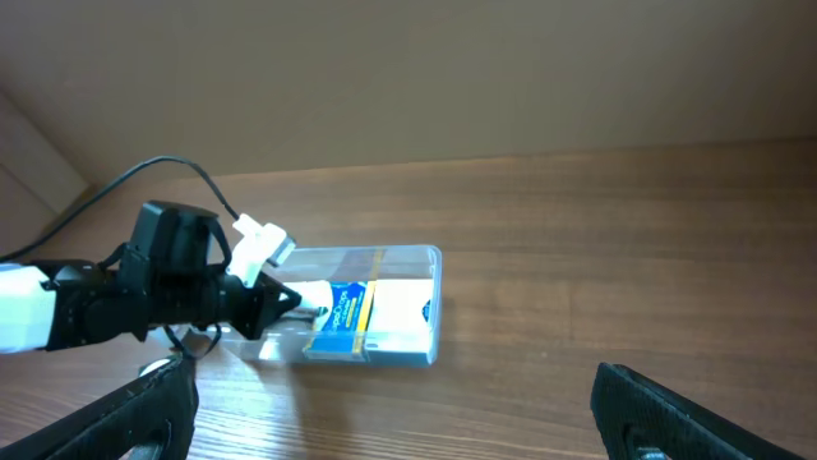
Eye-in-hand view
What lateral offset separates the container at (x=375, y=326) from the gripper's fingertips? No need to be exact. 4 cm to the left
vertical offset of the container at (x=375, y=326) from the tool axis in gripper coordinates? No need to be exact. 26 cm down
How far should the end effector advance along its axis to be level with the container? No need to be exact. 36 cm
